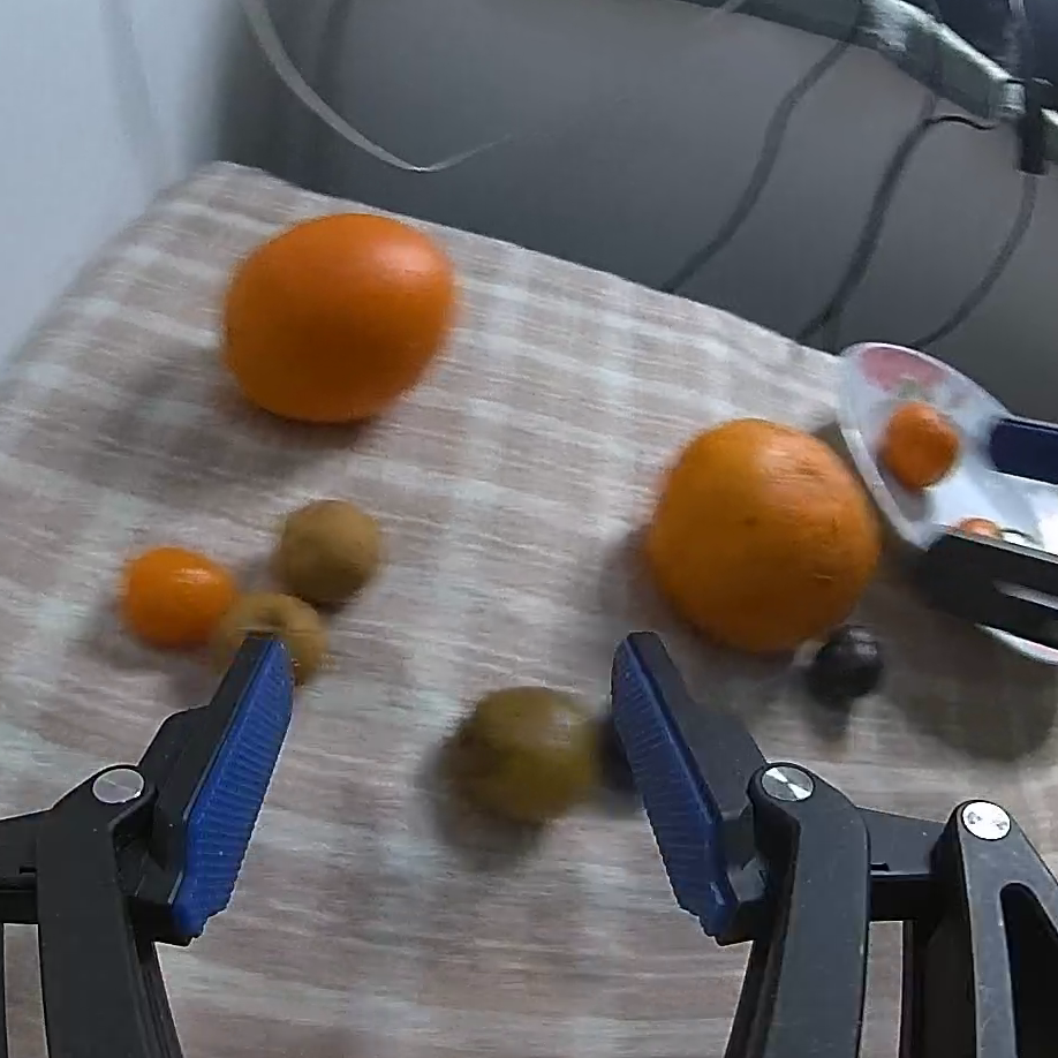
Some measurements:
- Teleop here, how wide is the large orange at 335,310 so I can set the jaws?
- That'd be about 6.8 centimetres.
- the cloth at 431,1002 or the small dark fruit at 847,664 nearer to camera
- The nearer one is the cloth.
